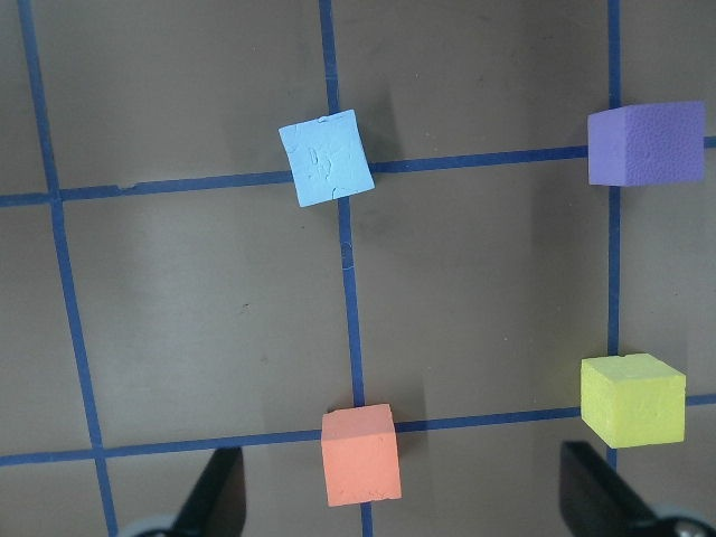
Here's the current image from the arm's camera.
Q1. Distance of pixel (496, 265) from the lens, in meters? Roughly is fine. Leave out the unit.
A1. 0.46

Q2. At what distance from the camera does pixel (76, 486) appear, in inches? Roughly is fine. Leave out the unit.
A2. 19

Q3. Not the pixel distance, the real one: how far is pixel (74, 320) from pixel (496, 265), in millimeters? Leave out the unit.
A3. 379

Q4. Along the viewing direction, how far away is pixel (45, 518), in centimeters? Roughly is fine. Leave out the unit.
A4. 50

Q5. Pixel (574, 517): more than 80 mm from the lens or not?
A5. Yes

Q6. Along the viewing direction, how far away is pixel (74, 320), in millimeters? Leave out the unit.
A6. 463

